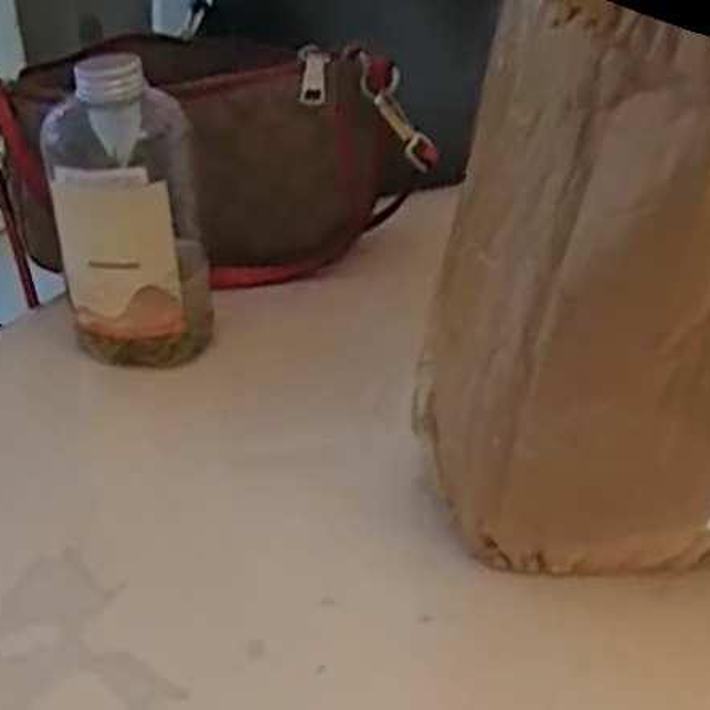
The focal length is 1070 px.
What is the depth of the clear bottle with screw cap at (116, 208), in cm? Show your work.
Opposite edges: (103, 53), (147, 367)
Actual size ≈ 16.0 cm
Size in pixels = sqrt((147 - 103)^2 + (367 - 53)^2) = 317 px
Distance from the camera = focal length * actual size / size in pixels = 1070 * 16.0 / 317 = 54.0 cm
